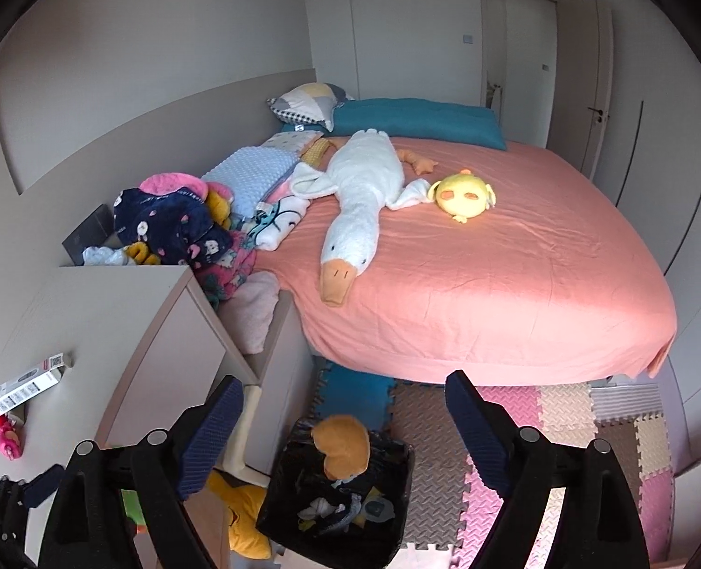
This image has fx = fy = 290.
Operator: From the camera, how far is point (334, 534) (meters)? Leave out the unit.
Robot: 0.571
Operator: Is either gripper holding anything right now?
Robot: No, neither of the black grippers appears to be holding anything.
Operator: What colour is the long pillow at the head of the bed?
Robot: Teal blue
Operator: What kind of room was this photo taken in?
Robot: A bedroom
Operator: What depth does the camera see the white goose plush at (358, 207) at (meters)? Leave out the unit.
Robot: 0.768
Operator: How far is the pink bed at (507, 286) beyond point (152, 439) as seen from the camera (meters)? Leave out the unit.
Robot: 0.612
